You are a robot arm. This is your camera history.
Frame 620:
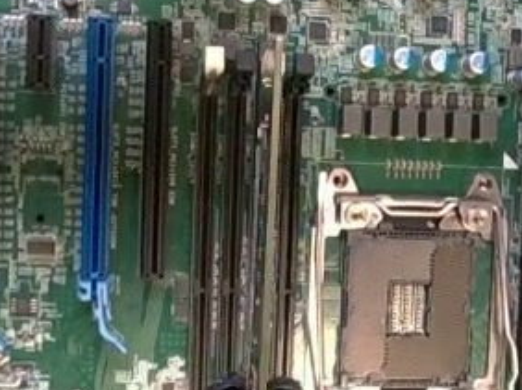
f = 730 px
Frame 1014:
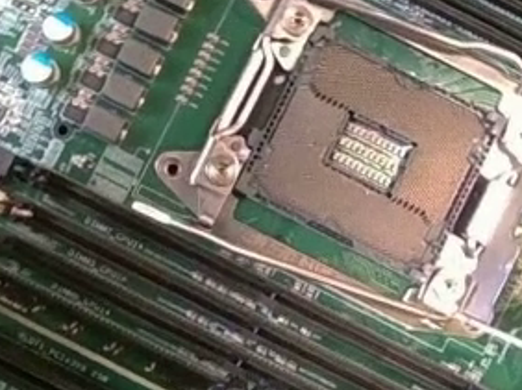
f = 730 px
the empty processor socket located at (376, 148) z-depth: 20.4 cm
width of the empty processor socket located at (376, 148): 5.9 cm
